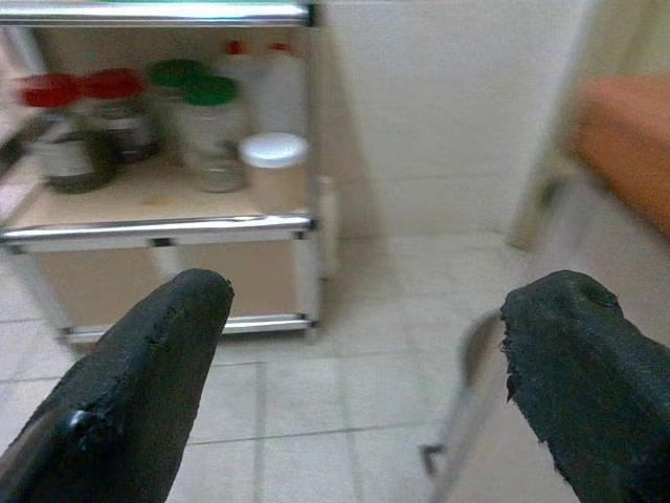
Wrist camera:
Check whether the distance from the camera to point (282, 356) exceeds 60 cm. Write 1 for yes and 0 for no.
1
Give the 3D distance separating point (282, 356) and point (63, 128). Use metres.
Close to 0.675 m.
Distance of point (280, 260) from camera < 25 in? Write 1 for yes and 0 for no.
0
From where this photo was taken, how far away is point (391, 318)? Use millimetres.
Its depth is about 1097 mm.
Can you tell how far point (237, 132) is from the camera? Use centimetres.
Estimated at 84.1 cm.
